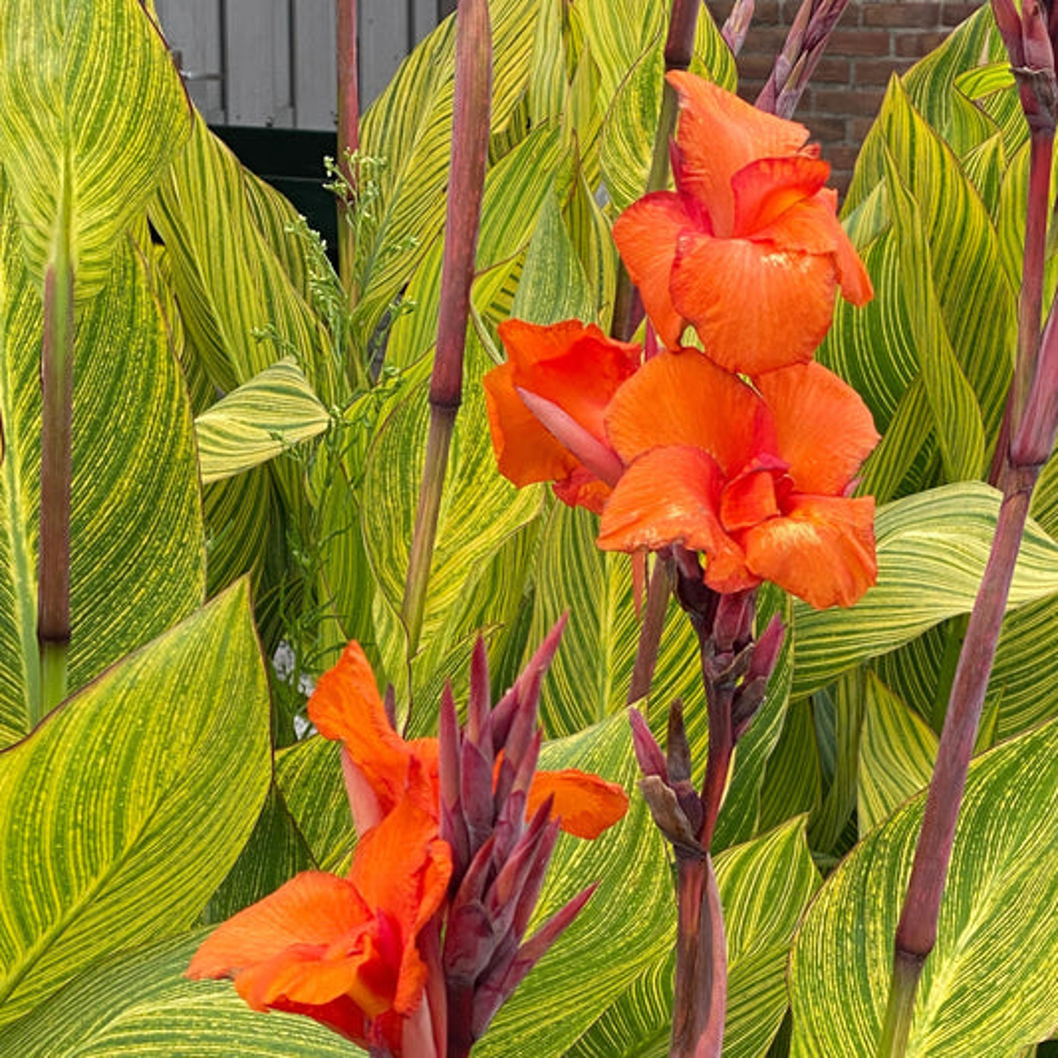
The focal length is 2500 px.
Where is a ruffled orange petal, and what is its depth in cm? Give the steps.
Pixel: (282, 924)
Endpoints: (187, 971), (358, 894)
Size in pixels = sqrt((358 - 187)^2 + (971 - 894)^2) = 188 px
True size ≈ 7.6 cm
Depth = focal length * true size / size in pixels = 2500 * 7.6 / 188 = 101.1 cm
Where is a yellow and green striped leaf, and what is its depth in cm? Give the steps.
Pixel: (753, 955)
Endpoints: (636, 1057), (810, 856)
Size in pixels = sqrt((810 - 636)^2 + (1057 - 856)^2) = 266 px
True size ≈ 16.1 cm
Depth = focal length * true size / size in pixels = 2500 * 16.1 / 266 = 151.3 cm
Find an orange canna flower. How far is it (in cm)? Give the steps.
Pixel: (399, 759)
Endpoints: (308, 707), (614, 822)
Size in pixels = sqrt((614 - 308)^2 + (822 - 707)^2) = 327 px
True size ≈ 13.6 cm
Depth = focal length * true size / size in pixels = 2500 * 13.6 / 327 = 104.0 cm
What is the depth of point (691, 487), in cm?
106.1
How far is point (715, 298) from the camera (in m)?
1.06
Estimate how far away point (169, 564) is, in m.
1.57
